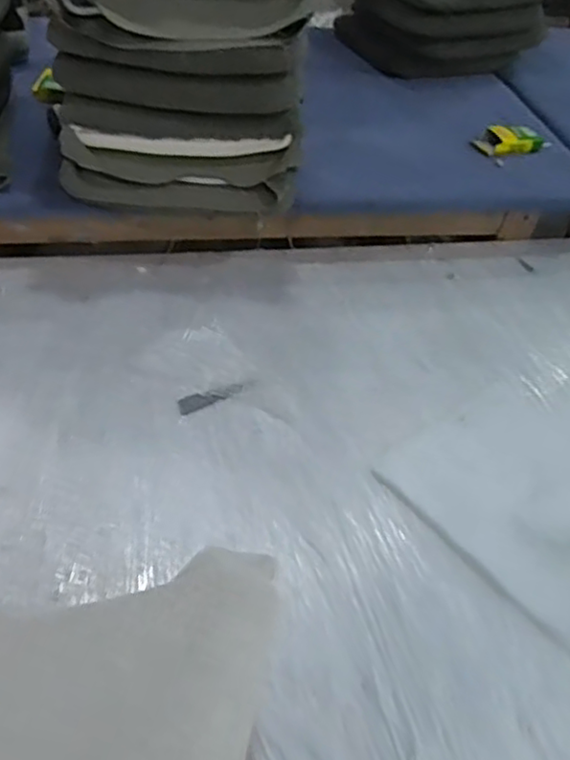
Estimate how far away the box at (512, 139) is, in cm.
152.6
